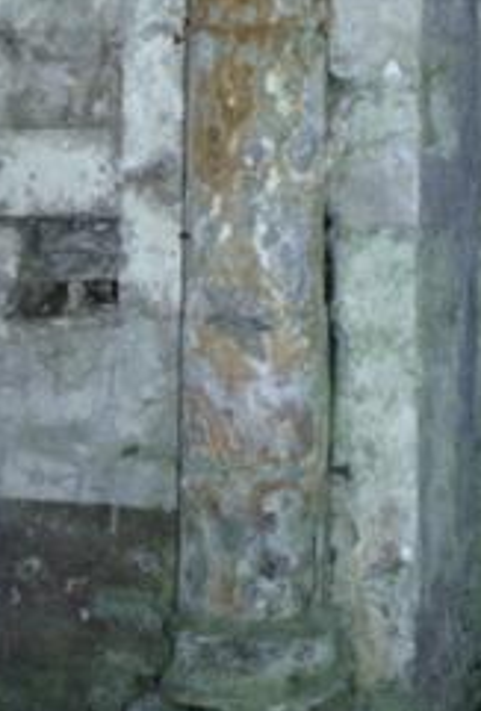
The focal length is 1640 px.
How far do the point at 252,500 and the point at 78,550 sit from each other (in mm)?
642

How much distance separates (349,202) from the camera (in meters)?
4.43

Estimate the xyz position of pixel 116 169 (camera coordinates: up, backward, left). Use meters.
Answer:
(0.53, -4.65, 0.35)

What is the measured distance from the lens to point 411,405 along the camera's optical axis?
14.6 feet

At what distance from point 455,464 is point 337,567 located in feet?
1.58

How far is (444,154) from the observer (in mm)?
4545

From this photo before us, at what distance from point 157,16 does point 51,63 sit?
14.3 inches

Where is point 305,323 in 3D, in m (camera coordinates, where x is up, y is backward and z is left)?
(0.09, -4.37, -0.17)

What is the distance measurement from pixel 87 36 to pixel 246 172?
72 centimetres

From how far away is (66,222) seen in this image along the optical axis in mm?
4713

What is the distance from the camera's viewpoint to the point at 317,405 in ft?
14.5

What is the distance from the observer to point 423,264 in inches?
174

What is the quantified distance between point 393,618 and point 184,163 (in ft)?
4.43

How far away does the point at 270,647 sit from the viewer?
439 centimetres

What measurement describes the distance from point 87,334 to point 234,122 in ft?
2.66

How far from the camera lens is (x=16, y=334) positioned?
188 inches

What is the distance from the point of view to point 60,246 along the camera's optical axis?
4.72 m

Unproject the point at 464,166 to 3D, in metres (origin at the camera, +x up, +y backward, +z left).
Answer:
(0.55, -4.73, -0.65)
